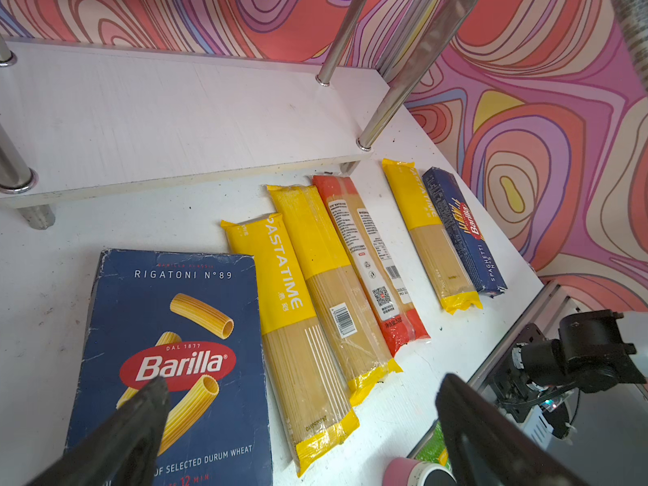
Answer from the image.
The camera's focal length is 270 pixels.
distance from the rigatoni box near x=179, y=320 to the point at x=513, y=81 (millimeters)? A rough figure will do. Just the number. 820
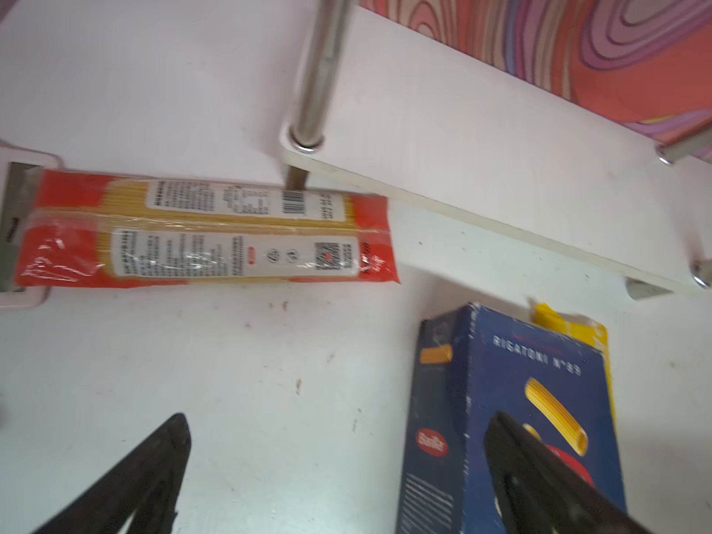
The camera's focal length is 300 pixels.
distance from the point at x=340, y=368 to the red-ended bag near x=206, y=232 (millimeters)? A rough figure will do. Just the number. 154
